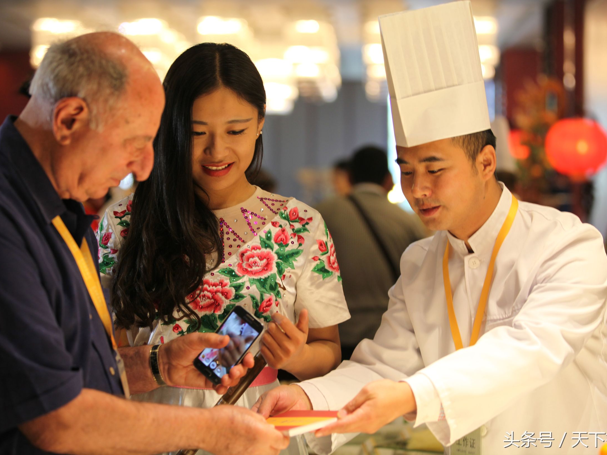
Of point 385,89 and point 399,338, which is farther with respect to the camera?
point 385,89

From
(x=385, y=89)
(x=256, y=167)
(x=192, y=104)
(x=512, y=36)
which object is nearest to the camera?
(x=192, y=104)

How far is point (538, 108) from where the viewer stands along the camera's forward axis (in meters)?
6.13

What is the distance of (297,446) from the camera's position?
1.63 m

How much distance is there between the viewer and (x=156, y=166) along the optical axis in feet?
5.23

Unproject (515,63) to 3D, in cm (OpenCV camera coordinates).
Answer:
(314, -244, 968)

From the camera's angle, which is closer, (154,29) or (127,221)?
(127,221)

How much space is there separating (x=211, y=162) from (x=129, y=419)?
0.69 m

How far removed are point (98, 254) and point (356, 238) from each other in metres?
1.70

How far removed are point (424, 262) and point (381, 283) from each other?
4.32 ft

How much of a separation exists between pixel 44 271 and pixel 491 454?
108 cm

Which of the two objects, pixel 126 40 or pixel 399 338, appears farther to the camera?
pixel 399 338

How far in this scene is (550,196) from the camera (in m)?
6.19

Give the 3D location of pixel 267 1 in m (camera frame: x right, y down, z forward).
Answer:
(-0.42, -2.61, 7.56)

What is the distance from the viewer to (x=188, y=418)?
1157 mm

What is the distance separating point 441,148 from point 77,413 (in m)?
0.96

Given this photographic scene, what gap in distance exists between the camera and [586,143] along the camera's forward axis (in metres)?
5.07

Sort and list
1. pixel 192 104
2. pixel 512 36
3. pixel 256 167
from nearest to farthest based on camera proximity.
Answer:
pixel 192 104
pixel 256 167
pixel 512 36

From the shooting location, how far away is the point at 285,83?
8.05m

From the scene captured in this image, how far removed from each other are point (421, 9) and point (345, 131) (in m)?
11.7

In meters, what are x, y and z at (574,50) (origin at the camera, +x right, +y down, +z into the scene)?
(2.78, -1.81, 6.68)

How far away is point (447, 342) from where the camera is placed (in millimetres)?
1647

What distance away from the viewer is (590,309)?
1413 mm
